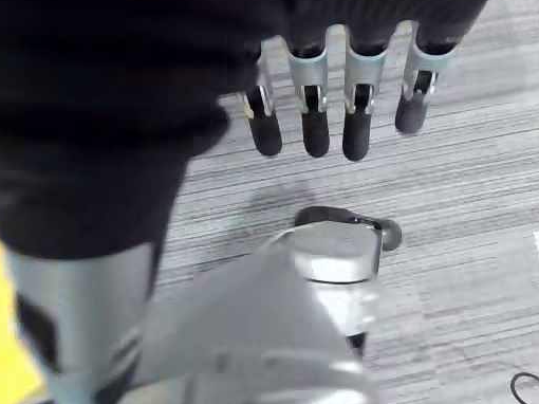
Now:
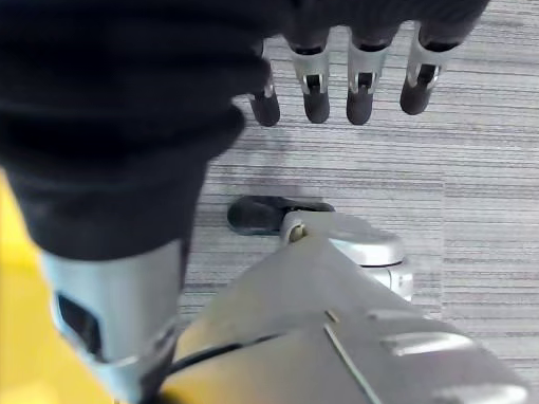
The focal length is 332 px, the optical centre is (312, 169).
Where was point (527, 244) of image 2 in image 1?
[508, 279]
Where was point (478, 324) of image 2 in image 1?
[481, 381]
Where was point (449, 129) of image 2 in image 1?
[393, 180]
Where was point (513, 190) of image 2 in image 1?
[475, 226]
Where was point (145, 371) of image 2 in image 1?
on the gripper
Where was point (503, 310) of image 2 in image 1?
[505, 359]
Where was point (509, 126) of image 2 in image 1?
[451, 163]
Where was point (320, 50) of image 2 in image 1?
on the gripper
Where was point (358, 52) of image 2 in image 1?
on the gripper
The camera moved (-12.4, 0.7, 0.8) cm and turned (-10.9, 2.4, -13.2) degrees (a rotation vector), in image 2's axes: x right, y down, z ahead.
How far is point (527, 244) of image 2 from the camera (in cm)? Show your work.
Same point in image 1: (508, 279)
Lens distortion: small
Without the rotation = (508, 279) rotated by (10.9, -2.4, 13.2) degrees = (459, 248)
Disparity in x = 459 - 527 = -68 px
Pixels from centre = 459 - 312 = 147 px
Depth = (focal length * move right - pixels from centre * move ahead) / disparity = (332 * (-12.4) - 147 * 0.8) / (-68) = (-4116.8 - 117.6) / (-68) = -4234.4 / (-68) = 62.3 cm
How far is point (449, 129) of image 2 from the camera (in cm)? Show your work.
Same point in image 1: (393, 180)
Lens distortion: small
Without the rotation = (393, 180) rotated by (10.9, -2.4, 13.2) degrees = (382, 134)
Disparity in x = 382 - 449 = -67 px
Pixels from centre = 382 - 312 = 70 px
Depth = (focal length * move right - pixels from centre * move ahead) / disparity = (332 * (-12.4) - 70 * 0.8) / (-67) = (-4116.8 - 56) / (-67) = -4172.8 / (-67) = 62.3 cm
